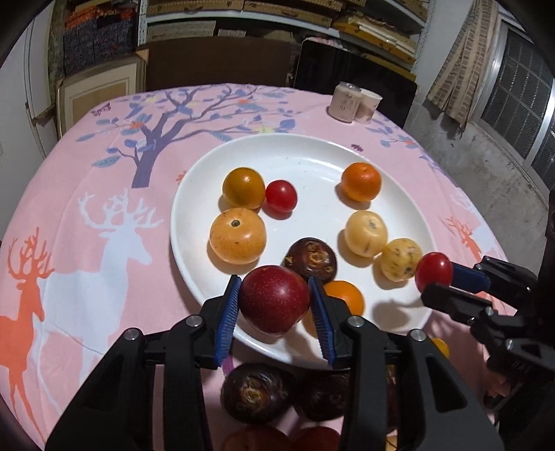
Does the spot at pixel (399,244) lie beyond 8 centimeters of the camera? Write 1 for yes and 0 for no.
1
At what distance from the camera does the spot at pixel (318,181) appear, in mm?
249 millimeters
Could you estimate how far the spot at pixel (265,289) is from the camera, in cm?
9.7 centimeters
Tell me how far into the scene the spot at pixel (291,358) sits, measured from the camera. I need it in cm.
10.1 centimeters
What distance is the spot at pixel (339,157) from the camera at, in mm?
264 millimeters
